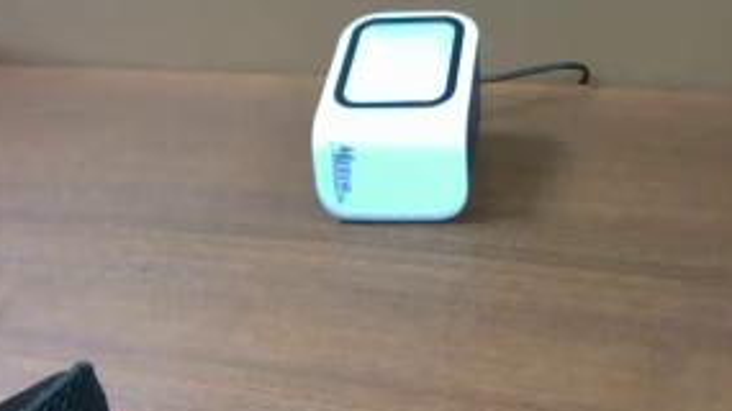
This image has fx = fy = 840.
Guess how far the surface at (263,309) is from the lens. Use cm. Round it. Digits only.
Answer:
45
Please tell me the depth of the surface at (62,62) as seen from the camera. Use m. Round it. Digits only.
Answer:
0.82
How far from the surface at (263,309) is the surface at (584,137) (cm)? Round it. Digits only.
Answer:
25
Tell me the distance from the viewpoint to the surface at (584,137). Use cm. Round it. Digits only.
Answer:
55
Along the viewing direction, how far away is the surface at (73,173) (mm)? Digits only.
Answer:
613
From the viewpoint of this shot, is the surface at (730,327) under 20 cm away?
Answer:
No
